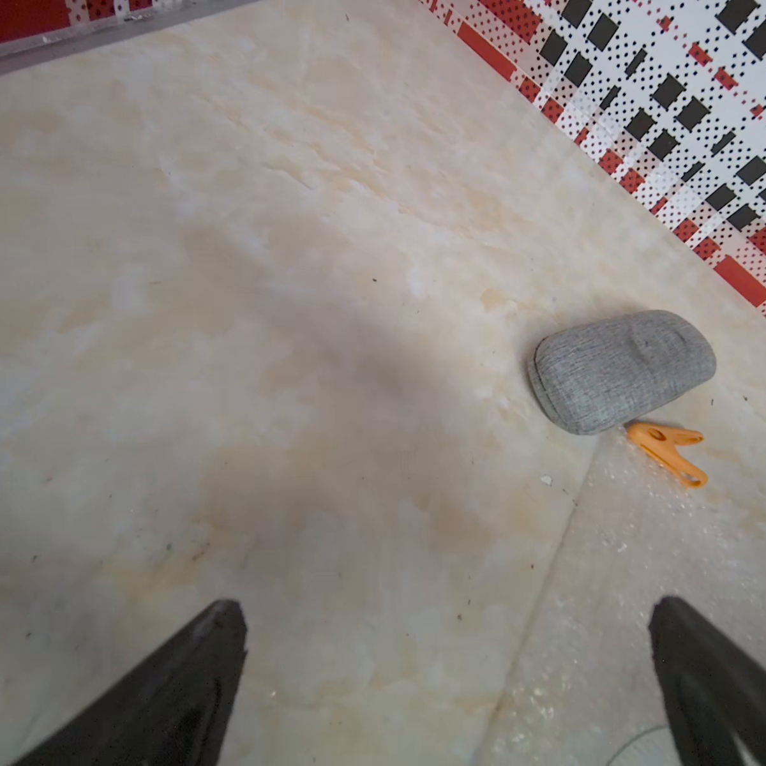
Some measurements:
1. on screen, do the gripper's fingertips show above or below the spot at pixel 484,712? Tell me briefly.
In the picture, the gripper's fingertips are above the spot at pixel 484,712.
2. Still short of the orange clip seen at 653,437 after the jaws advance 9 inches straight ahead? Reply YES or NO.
NO
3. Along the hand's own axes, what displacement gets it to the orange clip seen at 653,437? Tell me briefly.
You'd move 5.3 inches right, 2.7 inches down and 6.6 inches forward.
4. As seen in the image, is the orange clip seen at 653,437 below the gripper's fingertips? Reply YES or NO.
NO.
